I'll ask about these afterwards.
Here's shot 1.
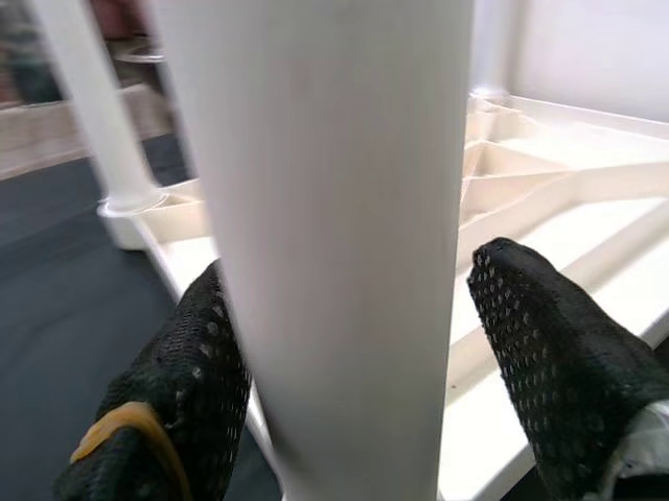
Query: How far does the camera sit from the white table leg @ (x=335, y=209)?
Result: 54 mm
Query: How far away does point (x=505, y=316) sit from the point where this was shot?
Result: 82 mm
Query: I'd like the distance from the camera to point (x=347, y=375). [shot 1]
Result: 64 mm
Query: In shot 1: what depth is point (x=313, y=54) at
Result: 50 mm
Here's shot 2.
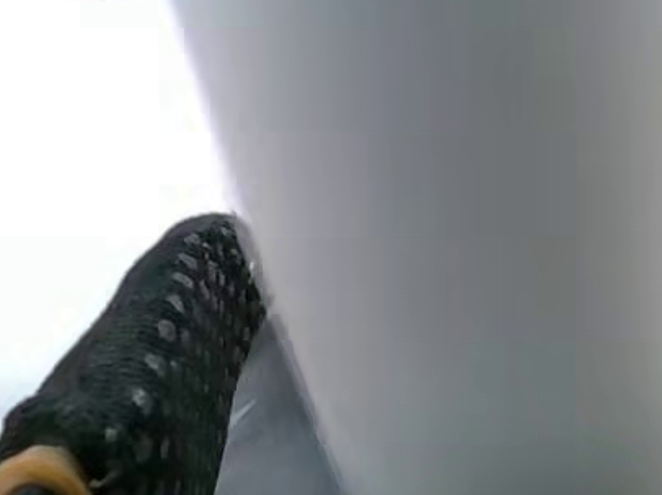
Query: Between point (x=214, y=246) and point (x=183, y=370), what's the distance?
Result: 17 mm
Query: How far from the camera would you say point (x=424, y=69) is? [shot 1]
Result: 54 mm
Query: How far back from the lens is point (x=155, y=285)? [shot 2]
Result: 70 mm
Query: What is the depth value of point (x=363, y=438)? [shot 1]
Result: 72 mm
